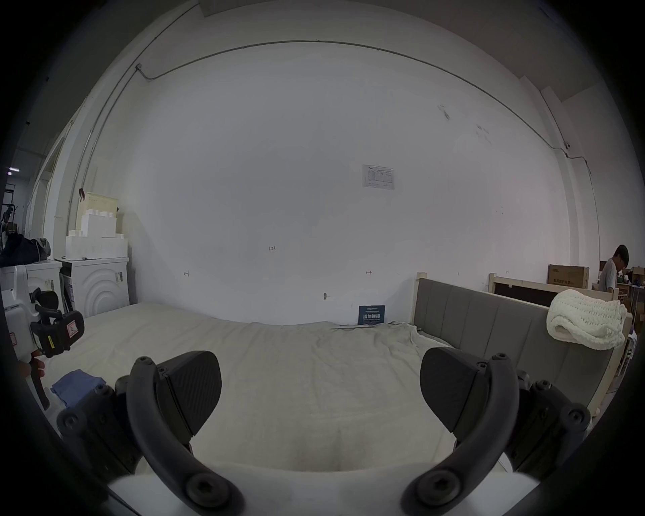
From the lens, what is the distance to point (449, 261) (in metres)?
1.21

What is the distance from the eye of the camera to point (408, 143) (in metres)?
1.18

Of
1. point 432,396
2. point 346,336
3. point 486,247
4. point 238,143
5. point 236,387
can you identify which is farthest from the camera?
point 486,247

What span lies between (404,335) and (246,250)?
1.06 metres

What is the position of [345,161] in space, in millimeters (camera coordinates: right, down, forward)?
(153, -650, 1162)

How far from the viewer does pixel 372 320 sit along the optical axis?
1.19m

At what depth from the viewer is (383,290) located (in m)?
1.19

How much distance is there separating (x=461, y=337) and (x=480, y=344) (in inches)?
4.80

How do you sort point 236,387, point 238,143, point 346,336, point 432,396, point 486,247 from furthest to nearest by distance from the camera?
1. point 486,247
2. point 238,143
3. point 346,336
4. point 236,387
5. point 432,396

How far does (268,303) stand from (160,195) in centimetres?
123.2

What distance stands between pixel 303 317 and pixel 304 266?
1.069ft

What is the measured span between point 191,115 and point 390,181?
175.7cm

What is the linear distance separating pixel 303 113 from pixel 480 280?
1.91 m

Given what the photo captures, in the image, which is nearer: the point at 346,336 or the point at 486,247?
the point at 346,336

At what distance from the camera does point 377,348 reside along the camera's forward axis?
79.2cm

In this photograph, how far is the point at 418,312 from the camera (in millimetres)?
1034

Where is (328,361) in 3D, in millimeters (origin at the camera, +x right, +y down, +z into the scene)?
(22, 411, 693)

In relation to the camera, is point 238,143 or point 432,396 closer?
point 432,396

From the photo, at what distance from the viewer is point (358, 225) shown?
1.18 m

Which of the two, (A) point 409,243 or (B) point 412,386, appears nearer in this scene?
(B) point 412,386

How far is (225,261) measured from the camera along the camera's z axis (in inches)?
44.87

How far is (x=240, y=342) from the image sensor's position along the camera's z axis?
0.79m

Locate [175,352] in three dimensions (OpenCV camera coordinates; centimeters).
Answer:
(-60.6, 38.7, 56.7)
